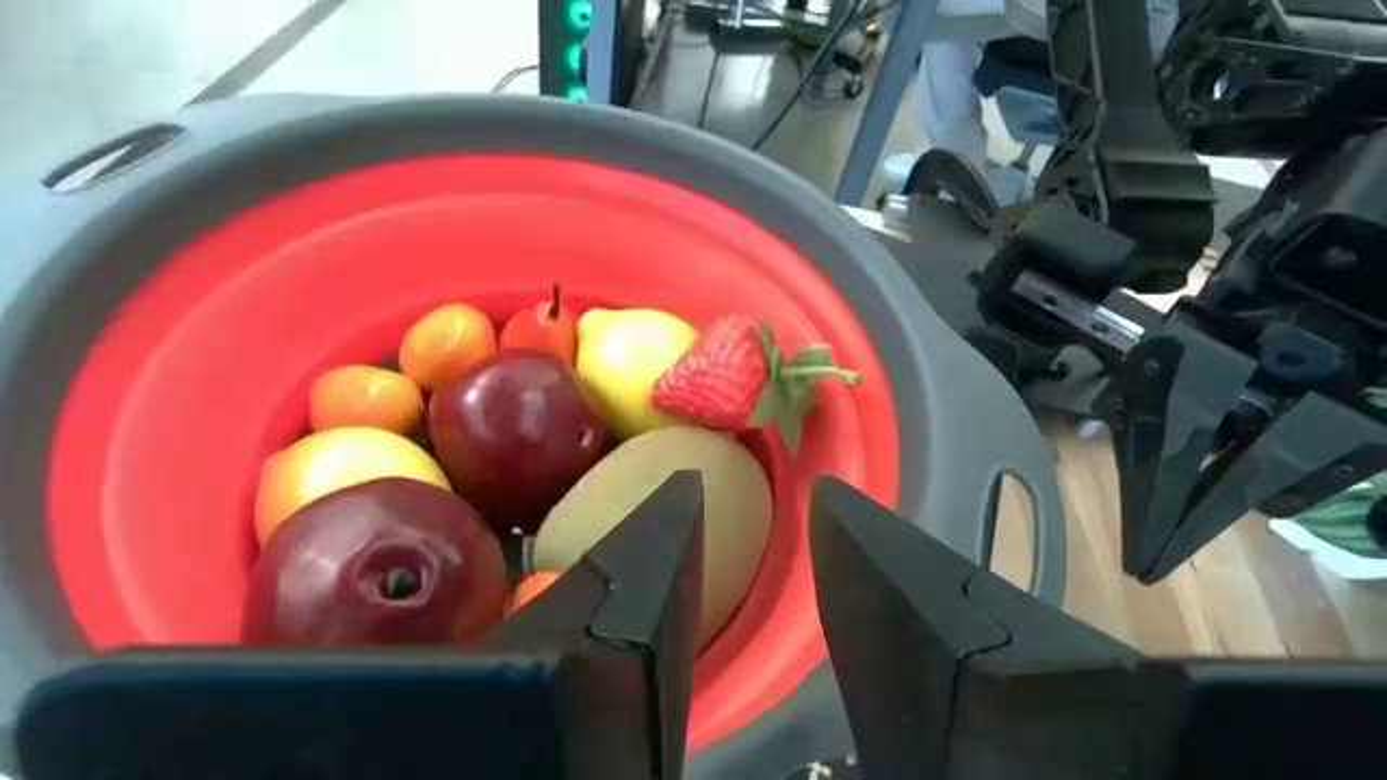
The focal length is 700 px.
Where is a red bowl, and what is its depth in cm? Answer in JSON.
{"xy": [291, 295], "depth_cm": 18.2}
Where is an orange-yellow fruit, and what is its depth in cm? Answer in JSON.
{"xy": [334, 458], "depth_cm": 16.3}
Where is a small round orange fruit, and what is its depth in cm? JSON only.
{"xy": [449, 339], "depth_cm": 20.2}
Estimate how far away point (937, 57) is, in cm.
162.8
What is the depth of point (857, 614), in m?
0.083
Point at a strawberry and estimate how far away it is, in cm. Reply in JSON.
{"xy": [729, 388], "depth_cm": 18.0}
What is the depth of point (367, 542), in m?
0.117
